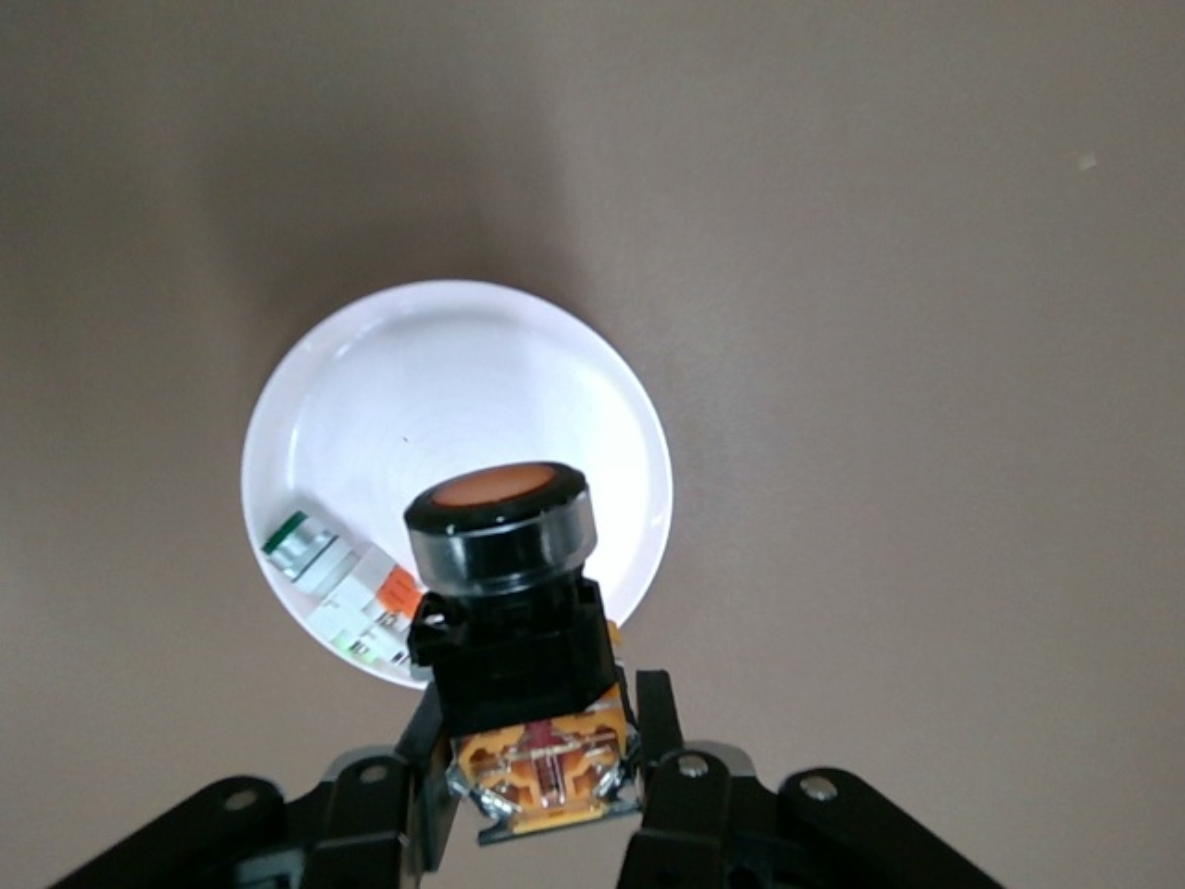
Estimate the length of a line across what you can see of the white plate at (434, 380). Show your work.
Real size ≈ 18.1 cm
Edges: (248, 536), (653, 409)
Size in pixels = √((653 − 248)² + (536 − 409)²) = 424 px
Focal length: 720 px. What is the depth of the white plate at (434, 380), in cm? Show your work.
Depth = focal length × real size / size in pixels = 720 × 18.1 / 424 = 30.7 cm
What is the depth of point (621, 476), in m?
0.32
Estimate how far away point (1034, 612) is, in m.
0.35
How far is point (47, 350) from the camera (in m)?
0.30
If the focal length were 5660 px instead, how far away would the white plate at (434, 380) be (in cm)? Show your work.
Depth = focal length × real size / size in pixels = 5660 × 18.1 / 424 = 241.6 cm
